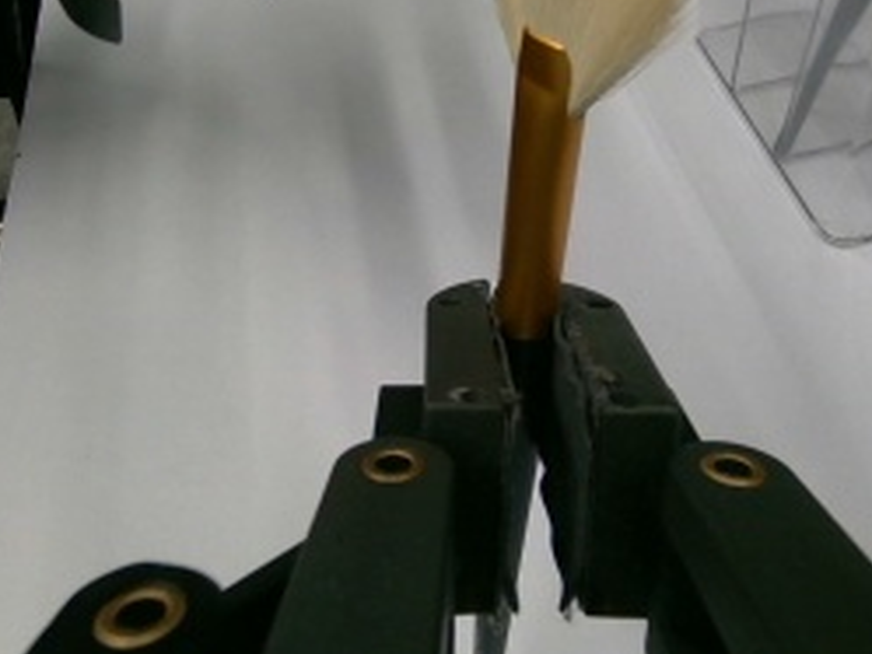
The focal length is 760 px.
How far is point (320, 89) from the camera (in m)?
0.344
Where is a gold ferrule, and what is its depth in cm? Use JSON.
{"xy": [548, 127], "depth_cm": 8.3}
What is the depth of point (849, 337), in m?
0.233
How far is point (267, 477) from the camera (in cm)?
23.2
